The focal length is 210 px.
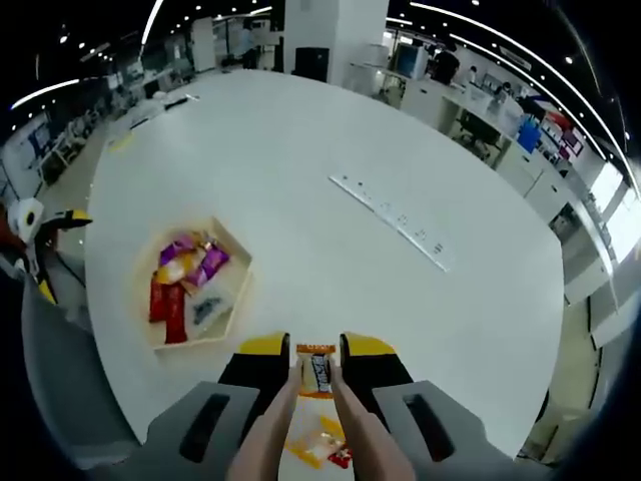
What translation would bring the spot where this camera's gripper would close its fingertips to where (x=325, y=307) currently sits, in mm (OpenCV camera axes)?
(-1, 32, 151)

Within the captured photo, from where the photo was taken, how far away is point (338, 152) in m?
0.492

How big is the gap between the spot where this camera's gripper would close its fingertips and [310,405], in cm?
16.1

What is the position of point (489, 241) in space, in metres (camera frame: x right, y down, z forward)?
(0.394, -0.003, 0.369)

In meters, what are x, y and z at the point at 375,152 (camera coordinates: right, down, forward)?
(0.152, -0.235, 0.507)

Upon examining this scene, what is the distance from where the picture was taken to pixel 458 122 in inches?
84.51

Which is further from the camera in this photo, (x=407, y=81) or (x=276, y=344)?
(x=407, y=81)

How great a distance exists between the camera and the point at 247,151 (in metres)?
0.476

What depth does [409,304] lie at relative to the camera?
0.286m

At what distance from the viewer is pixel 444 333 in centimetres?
25.9

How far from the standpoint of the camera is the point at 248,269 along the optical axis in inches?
10.36

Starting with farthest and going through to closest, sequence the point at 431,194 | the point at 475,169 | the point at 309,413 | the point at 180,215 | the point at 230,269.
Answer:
the point at 475,169
the point at 431,194
the point at 180,215
the point at 230,269
the point at 309,413

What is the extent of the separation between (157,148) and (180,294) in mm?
566

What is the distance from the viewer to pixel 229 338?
9.55 inches

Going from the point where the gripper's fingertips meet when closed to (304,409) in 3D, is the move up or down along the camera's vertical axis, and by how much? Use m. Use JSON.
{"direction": "down", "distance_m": 0.146}

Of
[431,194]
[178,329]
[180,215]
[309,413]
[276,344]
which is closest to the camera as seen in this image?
[276,344]

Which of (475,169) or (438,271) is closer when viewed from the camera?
(438,271)

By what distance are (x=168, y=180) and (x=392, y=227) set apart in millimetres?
511

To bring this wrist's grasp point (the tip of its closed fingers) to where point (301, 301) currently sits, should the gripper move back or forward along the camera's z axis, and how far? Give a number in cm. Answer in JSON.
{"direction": "forward", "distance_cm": 15.4}

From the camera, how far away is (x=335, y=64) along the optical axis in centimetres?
195.5

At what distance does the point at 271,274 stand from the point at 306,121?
51.4 cm

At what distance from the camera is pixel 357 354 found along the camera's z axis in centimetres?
8.5

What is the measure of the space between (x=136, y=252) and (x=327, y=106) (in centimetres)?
75.9

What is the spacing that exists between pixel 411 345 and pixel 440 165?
0.505 meters

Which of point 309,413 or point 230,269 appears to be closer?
point 309,413

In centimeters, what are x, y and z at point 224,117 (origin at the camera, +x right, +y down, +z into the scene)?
(-32.7, -44.3, 60.9)

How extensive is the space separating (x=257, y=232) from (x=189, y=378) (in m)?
0.250
